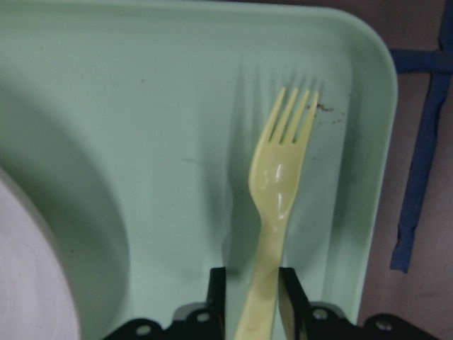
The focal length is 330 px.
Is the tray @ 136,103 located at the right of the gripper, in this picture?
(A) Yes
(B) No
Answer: (B) No
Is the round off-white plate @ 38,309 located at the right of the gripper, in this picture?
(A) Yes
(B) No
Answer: (B) No
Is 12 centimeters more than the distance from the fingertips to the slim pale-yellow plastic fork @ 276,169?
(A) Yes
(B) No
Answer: (A) Yes
